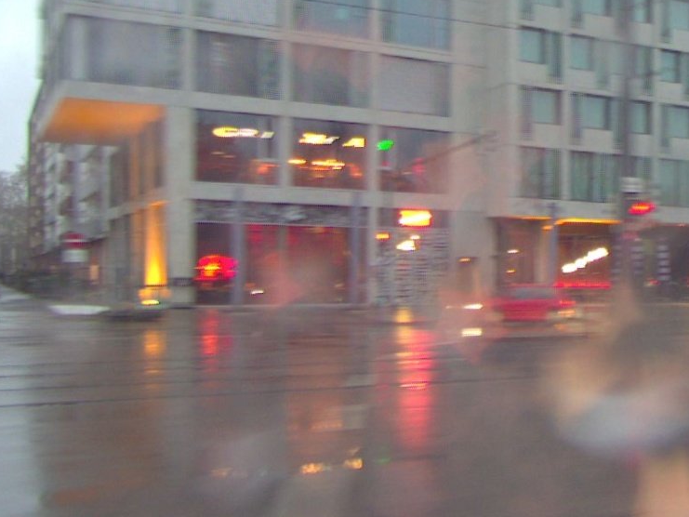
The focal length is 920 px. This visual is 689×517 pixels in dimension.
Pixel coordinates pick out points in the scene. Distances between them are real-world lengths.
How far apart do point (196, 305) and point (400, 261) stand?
11.4 meters

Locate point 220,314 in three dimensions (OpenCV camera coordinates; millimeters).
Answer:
(-4588, 2085, 35988)

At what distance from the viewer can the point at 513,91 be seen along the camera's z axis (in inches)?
1714

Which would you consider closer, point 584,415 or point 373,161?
point 584,415

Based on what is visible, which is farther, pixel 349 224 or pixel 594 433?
pixel 349 224

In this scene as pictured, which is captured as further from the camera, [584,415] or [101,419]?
[101,419]

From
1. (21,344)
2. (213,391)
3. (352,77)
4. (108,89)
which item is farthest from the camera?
(352,77)

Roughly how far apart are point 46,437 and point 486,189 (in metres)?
22.3

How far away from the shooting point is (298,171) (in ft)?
137

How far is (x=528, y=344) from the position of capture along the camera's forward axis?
1506 cm

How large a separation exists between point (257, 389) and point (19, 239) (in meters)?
25.9

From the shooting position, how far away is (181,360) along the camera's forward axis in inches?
1403

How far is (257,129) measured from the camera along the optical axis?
41241 millimetres

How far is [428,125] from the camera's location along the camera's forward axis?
144ft

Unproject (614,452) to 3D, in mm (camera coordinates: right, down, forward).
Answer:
(6354, 4402, 20854)

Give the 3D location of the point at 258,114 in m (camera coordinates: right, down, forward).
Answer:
(-3.61, -6.05, 41.32)

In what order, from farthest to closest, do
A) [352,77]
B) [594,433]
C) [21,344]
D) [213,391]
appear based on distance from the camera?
[352,77]
[21,344]
[594,433]
[213,391]

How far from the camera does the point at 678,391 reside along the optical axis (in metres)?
9.95

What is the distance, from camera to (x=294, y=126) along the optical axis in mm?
41740

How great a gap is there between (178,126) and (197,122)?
3.27 ft

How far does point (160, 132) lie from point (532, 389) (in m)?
32.7

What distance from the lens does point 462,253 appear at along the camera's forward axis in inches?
1772

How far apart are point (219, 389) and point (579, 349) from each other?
21.8 ft
